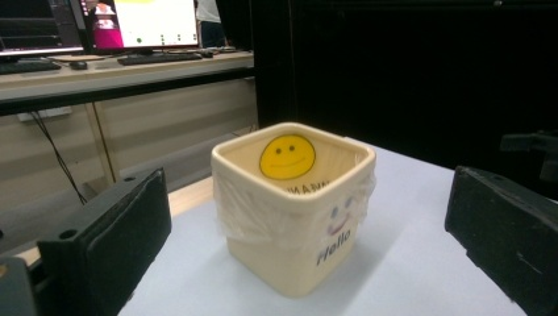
**Question:** How much distance separates the camera from the bin?
**Answer:** 17.1 in.

**Question:** Not the length, the width: how wide is the bin?
**Answer:** 7.5 in, roughly.

